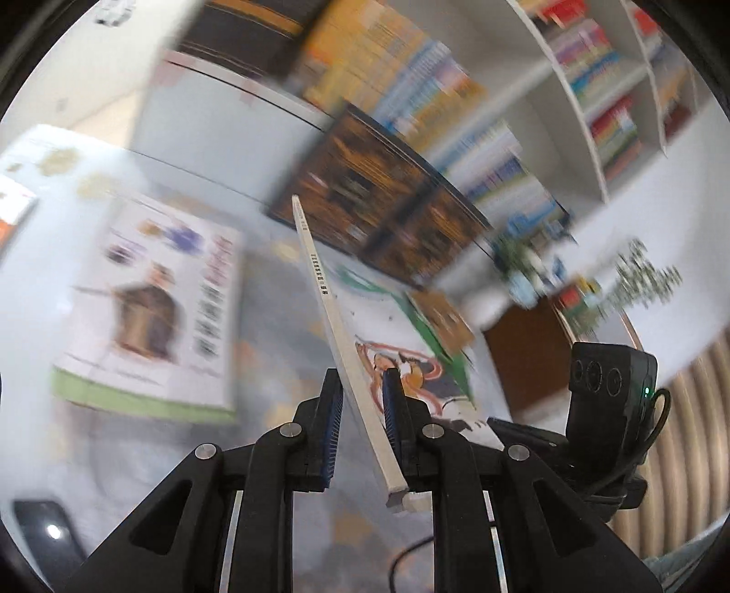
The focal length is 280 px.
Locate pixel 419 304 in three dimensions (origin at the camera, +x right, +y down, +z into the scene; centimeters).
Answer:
(12.1, 0.2, 59.1)

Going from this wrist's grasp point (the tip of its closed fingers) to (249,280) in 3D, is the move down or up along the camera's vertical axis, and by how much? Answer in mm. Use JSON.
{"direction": "up", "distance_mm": 65}

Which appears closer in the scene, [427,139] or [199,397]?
[199,397]

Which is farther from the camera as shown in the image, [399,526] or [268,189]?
[268,189]

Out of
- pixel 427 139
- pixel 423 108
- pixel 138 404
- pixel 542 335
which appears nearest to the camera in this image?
pixel 138 404

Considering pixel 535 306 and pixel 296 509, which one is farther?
pixel 535 306

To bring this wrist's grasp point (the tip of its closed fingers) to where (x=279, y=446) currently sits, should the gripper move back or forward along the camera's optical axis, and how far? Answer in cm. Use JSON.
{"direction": "back", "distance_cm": 6.1}

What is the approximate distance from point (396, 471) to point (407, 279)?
1.886 feet

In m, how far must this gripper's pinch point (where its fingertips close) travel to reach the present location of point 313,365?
0.223

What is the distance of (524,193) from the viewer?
0.570 m

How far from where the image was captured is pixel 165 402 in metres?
0.169

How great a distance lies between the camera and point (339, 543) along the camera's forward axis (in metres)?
0.217

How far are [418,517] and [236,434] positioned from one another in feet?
0.871

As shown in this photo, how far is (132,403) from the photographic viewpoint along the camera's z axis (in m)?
0.150

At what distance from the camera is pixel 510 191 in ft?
1.860

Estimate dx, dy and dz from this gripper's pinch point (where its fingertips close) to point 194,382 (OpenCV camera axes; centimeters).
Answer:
(-14.0, 3.1, 6.5)

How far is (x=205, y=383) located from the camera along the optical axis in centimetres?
20.4

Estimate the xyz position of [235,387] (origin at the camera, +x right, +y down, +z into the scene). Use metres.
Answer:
(-0.130, 0.085, 0.257)

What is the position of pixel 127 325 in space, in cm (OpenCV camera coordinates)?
(-19.4, 1.8, 17.0)

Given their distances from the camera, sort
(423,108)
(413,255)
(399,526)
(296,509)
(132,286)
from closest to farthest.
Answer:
(132,286)
(296,509)
(399,526)
(423,108)
(413,255)

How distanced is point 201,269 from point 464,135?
47.3 centimetres

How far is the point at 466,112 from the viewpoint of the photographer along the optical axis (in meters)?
0.395

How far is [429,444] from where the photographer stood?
0.073 meters

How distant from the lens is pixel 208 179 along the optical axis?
39.5 cm

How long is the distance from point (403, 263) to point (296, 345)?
327 millimetres

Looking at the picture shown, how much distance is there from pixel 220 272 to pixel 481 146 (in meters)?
0.526

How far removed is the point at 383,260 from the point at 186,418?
1.529 ft
